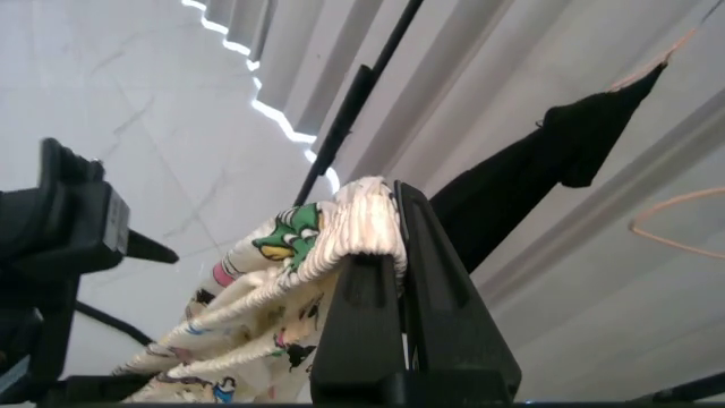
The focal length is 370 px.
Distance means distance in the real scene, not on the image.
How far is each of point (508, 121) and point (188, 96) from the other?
123.4 cm

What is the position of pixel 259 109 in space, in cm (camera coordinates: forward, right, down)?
(160.8, -43.4, -42.0)

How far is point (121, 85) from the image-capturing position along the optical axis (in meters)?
1.378

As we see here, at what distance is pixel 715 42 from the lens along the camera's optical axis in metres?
0.649

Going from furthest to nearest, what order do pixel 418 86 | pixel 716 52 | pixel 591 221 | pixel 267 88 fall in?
1. pixel 267 88
2. pixel 418 86
3. pixel 591 221
4. pixel 716 52

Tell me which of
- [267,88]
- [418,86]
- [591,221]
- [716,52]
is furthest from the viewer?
[267,88]

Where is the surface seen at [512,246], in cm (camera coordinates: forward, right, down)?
(100.9, 42.4, 11.4)

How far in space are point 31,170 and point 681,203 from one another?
1622 mm

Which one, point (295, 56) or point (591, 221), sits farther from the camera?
point (295, 56)

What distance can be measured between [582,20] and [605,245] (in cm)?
50.6

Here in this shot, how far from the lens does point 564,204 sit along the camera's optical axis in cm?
89.7

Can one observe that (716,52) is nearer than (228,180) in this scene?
Yes

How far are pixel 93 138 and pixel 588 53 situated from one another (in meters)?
1.417

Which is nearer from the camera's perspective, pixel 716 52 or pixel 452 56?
pixel 716 52

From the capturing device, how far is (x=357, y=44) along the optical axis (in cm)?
117.6

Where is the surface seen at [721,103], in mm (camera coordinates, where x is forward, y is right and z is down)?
(674, 678, -190)

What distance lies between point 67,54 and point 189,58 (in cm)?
45.0

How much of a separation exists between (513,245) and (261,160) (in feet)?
3.160

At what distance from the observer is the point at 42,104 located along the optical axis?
3.859 ft

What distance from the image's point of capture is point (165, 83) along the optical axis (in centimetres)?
148.8

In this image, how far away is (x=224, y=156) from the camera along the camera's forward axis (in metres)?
1.374

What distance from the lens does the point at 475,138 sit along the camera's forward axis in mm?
1016

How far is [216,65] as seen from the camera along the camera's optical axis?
5.565ft
